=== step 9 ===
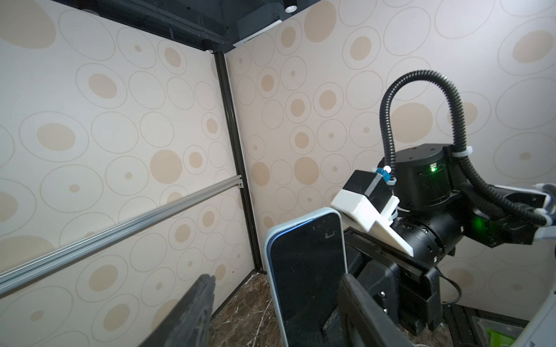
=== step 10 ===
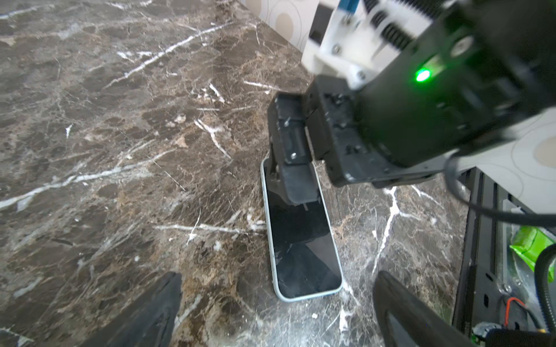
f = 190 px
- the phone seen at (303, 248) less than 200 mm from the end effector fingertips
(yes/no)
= Yes
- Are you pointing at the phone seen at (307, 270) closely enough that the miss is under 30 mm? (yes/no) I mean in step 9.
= No
